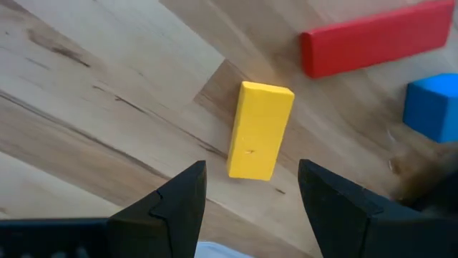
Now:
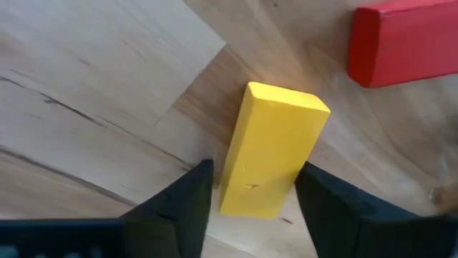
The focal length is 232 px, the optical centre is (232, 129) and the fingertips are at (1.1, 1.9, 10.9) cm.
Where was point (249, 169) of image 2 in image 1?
[247, 139]
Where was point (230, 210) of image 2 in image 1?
[236, 173]
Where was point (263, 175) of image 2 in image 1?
[257, 142]
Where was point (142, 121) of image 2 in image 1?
[174, 111]
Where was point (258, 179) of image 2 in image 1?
[254, 146]
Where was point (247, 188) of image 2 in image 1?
[247, 154]
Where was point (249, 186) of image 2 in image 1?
[248, 152]
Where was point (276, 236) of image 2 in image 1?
[272, 206]
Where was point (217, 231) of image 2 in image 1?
[225, 199]
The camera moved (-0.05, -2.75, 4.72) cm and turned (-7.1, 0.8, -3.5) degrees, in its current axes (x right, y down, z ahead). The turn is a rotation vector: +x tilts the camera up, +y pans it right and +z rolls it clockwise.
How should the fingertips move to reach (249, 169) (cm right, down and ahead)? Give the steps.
Same point in image 1: (247, 139)
Lens distortion: small
Without the rotation = (247, 139) rotated by (7.1, -0.8, 3.5) degrees = (244, 111)
Shift in y = 111 − 169 = -58 px
Pixels from centre = 111 − 129 = -18 px
Depth = (focal length × move down − pixels from centre × move ahead) ÷ shift = (232 × (-2.75) − (-18) × 4.72) ÷ (-58) = (-638 − (-84.96)) ÷ (-58) = -553.04 ÷ (-58) = 9.5 cm
Right of the camera = (x − centre x) × depth ÷ focal length = (249 − 232) × 9.5 ÷ 232 = 0.7 cm
Down from the camera = (y − centre y) × depth ÷ focal length = (169 − 129) × 9.5 ÷ 232 = 1.6 cm
Offset = (right, down, depth) − fingertips = (0.7, 1.6, 9.5) − (1.1, 1.9, 10.9) = (-0.4, -0.3, -1.4) cm
Between the fingers? yes
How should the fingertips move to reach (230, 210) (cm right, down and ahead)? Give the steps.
Same point in image 1: (236, 173)
Lens distortion: small
Without the rotation = (236, 173) rotated by (7.1, -0.8, 3.5) degrees = (231, 144)
Shift in y = 144 − 210 = -66 px
Pixels from centre = 144 − 129 = 15 px
Depth = (focal length × move down − pixels from centre × move ahead) ÷ shift = (232 × (-2.75) − 15 × 4.72) ÷ (-66) = (-638 − 70.8) ÷ (-66) = -708.8 ÷ (-66) = 10.7 cm
Right of the camera = (x − centre x) × depth ÷ focal length = (230 − 232) × 10.7 ÷ 232 = -0.1 cm
Down from the camera = (y − centre y) × depth ÷ focal length = (210 − 129) × 10.7 ÷ 232 = 3.7 cm
Offset = (right, down, depth) − fingertips = (-0.1, 3.7, 10.7) − (1.1, 1.9, 10.9) = (-1.2, 1.8, -0.2) cm
Between the fingers? maybe
